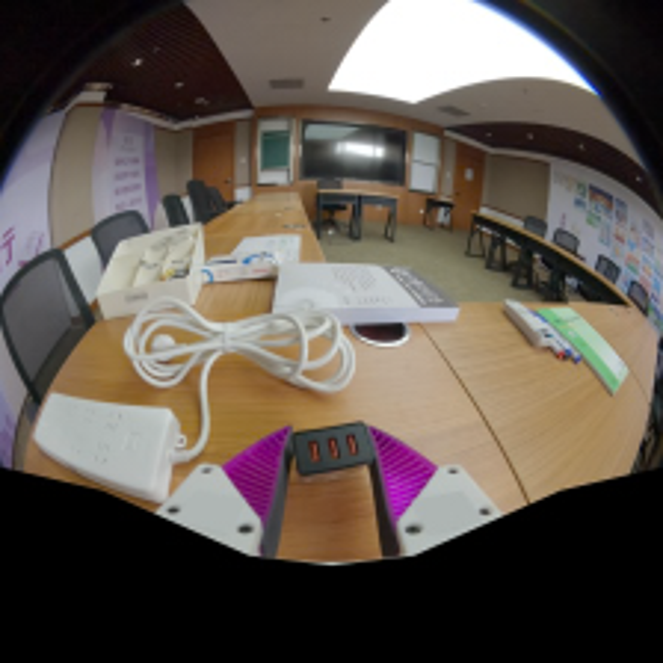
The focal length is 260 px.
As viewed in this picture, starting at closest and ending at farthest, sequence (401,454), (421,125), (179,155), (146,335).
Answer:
1. (401,454)
2. (146,335)
3. (179,155)
4. (421,125)

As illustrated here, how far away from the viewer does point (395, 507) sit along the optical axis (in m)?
0.074

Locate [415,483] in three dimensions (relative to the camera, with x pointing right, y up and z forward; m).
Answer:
(0.034, -0.062, 0.088)

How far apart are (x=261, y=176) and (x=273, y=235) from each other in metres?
4.748

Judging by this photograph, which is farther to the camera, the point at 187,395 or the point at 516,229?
the point at 516,229

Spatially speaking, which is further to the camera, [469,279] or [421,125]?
[421,125]

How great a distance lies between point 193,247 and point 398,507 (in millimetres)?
507

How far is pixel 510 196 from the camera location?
449.8 centimetres

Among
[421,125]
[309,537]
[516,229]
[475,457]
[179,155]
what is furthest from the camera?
[421,125]

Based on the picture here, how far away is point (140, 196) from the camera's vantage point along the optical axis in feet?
8.780

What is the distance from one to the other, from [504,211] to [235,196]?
635.0 centimetres

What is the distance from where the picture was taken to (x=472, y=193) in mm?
5273

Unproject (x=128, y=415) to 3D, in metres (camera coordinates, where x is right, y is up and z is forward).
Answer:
(-0.187, -0.078, 0.171)

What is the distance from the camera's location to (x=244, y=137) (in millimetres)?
3912

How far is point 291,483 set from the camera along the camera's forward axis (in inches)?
6.79

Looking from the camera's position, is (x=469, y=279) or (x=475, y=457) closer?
(x=475, y=457)

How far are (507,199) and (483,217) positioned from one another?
306.5 centimetres

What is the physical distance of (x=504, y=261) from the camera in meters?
3.199

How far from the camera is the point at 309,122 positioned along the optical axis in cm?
389.7

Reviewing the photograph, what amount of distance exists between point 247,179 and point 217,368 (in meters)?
5.485

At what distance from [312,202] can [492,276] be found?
3776 millimetres

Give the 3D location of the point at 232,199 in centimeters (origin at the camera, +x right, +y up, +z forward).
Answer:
(-208.5, 273.7, 463.8)

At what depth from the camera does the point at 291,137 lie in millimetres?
4056
